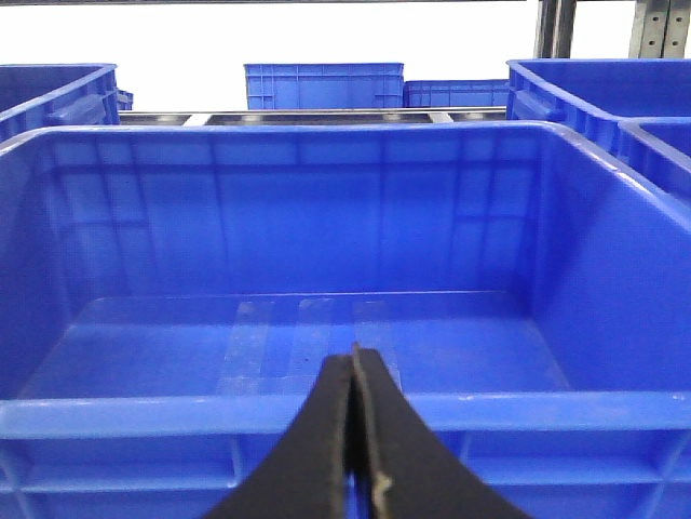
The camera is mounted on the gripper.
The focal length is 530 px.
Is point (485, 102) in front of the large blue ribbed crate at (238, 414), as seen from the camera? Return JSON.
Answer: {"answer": false}
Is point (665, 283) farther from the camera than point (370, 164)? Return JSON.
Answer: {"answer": false}
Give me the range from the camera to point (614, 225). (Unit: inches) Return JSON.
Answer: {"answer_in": 12.7}
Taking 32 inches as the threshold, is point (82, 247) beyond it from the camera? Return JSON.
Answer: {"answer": false}
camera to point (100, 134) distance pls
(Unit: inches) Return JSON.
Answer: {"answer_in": 16.3}
